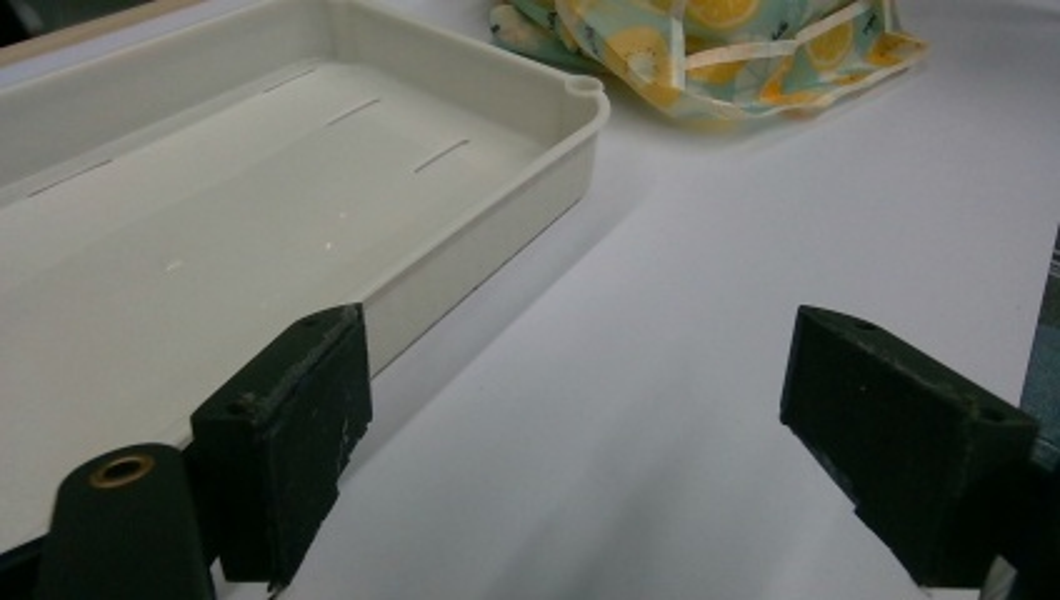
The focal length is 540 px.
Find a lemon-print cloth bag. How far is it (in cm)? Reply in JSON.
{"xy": [723, 58], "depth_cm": 27.3}
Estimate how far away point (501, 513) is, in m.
0.16
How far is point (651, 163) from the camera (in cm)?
26.4
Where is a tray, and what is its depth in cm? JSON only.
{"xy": [303, 156], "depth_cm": 26.0}
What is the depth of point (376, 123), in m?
0.28
